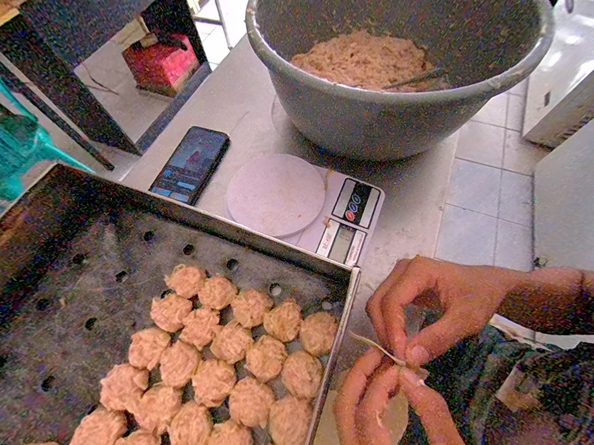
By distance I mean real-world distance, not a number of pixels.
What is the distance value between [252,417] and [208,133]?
0.415 m

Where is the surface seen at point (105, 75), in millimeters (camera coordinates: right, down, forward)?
(-1126, -869, 1560)

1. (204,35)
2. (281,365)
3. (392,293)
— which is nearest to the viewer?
(392,293)

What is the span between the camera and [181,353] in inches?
11.36

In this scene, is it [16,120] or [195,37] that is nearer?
[16,120]

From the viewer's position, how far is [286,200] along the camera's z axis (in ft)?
1.195

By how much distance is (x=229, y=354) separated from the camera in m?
0.291

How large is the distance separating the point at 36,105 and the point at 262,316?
1.408 m

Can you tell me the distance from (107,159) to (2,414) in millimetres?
1491

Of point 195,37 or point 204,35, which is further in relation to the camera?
point 204,35

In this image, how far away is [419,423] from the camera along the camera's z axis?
0.608ft

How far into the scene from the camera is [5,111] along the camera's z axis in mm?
933

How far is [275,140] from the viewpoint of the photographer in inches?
18.21

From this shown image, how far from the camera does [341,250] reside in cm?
35.1

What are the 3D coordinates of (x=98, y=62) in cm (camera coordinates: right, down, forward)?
(-113.0, -91.1, 151.1)

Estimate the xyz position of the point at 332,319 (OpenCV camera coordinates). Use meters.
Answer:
(0.040, 0.109, 0.297)

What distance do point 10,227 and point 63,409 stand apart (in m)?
0.221

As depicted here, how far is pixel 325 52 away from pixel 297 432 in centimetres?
54.6

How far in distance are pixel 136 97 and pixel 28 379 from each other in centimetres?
185.5

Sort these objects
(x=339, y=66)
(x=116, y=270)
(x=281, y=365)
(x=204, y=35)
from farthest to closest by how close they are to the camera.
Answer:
(x=204, y=35) > (x=339, y=66) > (x=116, y=270) > (x=281, y=365)

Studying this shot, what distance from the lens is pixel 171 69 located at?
160.9 cm

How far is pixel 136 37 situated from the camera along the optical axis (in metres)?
1.490
